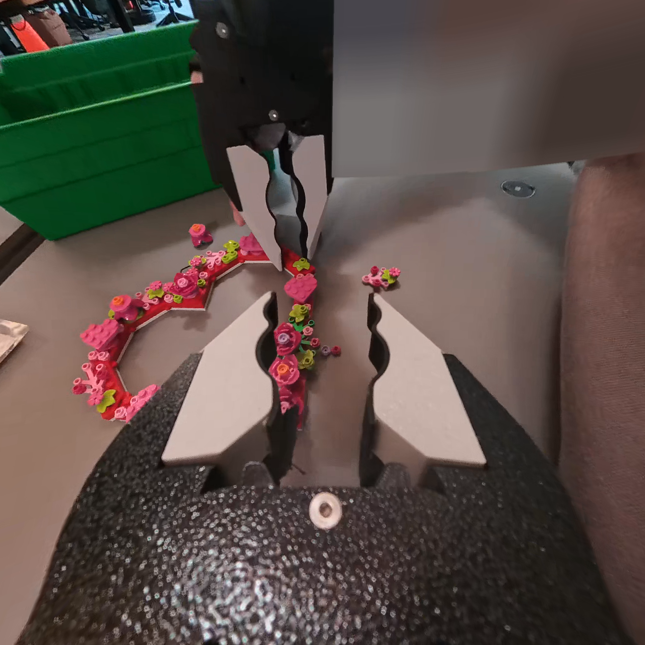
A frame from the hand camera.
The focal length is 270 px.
Compute the depth of the surface at [39, 238] in camera coordinates. Answer in millimeters. Reply in plain English. -> The surface at [39, 238] appears at a camera distance of 301 millimetres.
distance camera the surface at [169, 199]
Answer in millimeters. Reply in plain English. -> In this image, the depth of the surface at [169, 199] is roughly 315 millimetres.
The surface at [356, 289] or the surface at [108, 30], which one's closer? Reply in plain English. -> Between the surface at [108, 30] and the surface at [356, 289], the one closer to the camera is the surface at [356, 289].
The surface at [321, 159] and the surface at [492, 248]: which of them is farther from the lens? Reply in plain English. -> Of the surface at [321, 159] and the surface at [492, 248], the one sitting further away is the surface at [492, 248].
Check: the surface at [371, 377] nearer than 440 millimetres to camera? True or false? -> True
Can you measure the surface at [169, 199] to the surface at [321, 159], in millimeters? Reply in plain English. -> A string stretched from the surface at [169, 199] to the surface at [321, 159] would measure 214 millimetres.
Please give distance of the surface at [108, 30] from the surface at [39, 238]. Answer in millimeters. Reply in plain English. -> The segment joining the surface at [108, 30] and the surface at [39, 238] has a length of 5590 millimetres.
